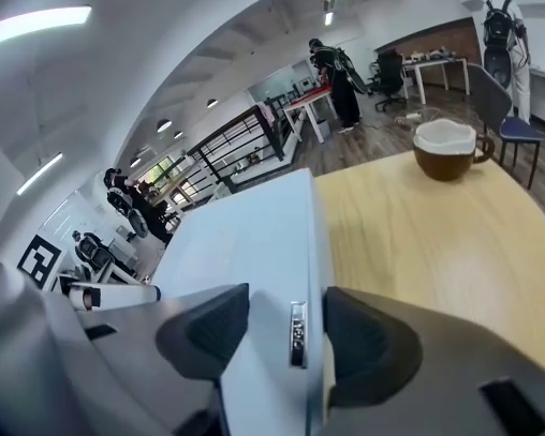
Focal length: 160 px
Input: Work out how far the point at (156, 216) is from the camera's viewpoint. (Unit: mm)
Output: About 2355 mm
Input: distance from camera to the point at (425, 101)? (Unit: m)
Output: About 1.742 m
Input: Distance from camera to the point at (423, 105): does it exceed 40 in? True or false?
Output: True
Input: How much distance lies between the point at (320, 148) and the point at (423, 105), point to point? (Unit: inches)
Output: About 87.0 in
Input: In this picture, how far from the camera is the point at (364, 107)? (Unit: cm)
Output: About 296.8 cm
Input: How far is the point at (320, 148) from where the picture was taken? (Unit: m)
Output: About 2.351 m
